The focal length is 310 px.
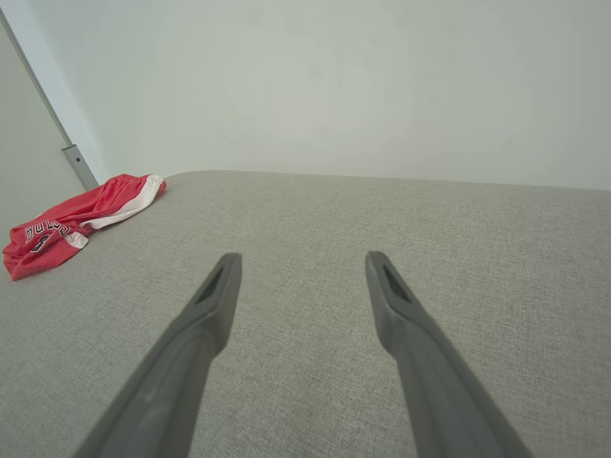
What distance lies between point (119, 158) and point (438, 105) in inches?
36.23

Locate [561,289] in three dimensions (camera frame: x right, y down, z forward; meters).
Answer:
(0.163, 0.039, 0.192)

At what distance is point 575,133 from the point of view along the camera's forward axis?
0.398m

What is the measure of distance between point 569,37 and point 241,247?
1.503ft

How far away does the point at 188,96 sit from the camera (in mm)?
707

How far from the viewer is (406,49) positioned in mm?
450

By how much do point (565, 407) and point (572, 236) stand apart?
152mm

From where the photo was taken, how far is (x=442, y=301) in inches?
8.00

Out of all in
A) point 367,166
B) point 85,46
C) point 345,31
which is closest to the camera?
point 345,31

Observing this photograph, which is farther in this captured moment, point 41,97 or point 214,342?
point 41,97

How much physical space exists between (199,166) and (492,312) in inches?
29.75

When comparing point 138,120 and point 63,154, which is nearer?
point 138,120

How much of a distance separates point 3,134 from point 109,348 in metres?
0.929

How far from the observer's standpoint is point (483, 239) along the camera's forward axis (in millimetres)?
251

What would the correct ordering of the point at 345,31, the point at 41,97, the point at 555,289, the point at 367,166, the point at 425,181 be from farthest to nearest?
the point at 41,97, the point at 367,166, the point at 345,31, the point at 425,181, the point at 555,289

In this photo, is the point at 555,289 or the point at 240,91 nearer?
the point at 555,289

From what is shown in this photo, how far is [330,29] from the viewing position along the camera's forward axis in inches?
19.21

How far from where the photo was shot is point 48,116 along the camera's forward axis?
894 millimetres

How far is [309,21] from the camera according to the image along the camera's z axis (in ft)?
1.634

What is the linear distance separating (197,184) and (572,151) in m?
0.547

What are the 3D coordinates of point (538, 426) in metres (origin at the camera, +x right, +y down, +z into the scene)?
(0.105, 0.090, 0.135)

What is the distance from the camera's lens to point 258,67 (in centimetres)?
58.6

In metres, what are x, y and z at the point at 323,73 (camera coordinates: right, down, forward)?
(0.031, -0.265, 0.528)
